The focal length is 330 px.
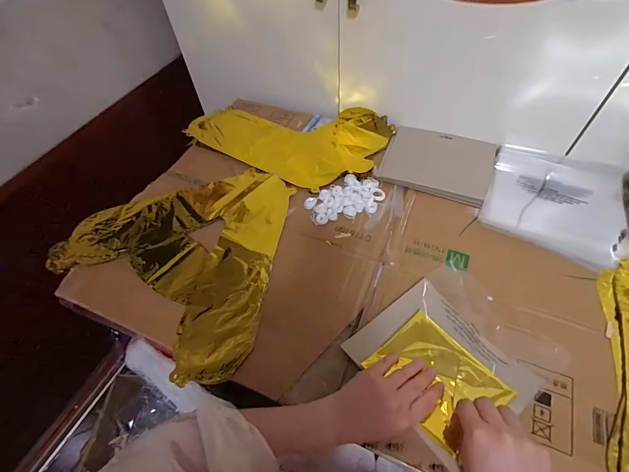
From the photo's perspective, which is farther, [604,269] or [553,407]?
[604,269]

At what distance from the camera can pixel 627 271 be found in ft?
1.633

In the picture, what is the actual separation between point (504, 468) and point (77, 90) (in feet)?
3.698

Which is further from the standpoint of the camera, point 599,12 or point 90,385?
point 90,385

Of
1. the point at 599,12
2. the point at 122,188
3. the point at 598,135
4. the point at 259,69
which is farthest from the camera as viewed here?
the point at 122,188

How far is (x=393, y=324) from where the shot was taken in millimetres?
471

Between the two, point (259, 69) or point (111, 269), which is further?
point (259, 69)

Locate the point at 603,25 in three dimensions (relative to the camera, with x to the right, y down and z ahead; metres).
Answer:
(0.422, -0.308, 0.489)

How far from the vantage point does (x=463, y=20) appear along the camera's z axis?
565 mm

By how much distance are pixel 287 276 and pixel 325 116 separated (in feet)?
1.442

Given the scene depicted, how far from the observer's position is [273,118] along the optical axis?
77.2 centimetres

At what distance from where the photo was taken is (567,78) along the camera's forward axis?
0.556 m

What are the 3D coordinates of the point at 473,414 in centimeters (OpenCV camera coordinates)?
(16.1, 18.0, 33.8)

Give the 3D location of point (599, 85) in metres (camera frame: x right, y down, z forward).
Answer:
(0.457, -0.242, 0.538)

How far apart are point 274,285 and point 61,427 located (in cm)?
115.9

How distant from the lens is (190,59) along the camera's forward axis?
2.901 feet

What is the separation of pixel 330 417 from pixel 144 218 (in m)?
0.461

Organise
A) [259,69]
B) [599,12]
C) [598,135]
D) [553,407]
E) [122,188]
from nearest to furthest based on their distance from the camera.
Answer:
1. [553,407]
2. [599,12]
3. [598,135]
4. [259,69]
5. [122,188]

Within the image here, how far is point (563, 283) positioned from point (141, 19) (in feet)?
3.741

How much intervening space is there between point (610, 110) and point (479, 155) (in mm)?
201

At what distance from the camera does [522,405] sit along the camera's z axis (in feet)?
1.300

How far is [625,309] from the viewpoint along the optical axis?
0.466 m

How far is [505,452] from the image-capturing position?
11.95 inches
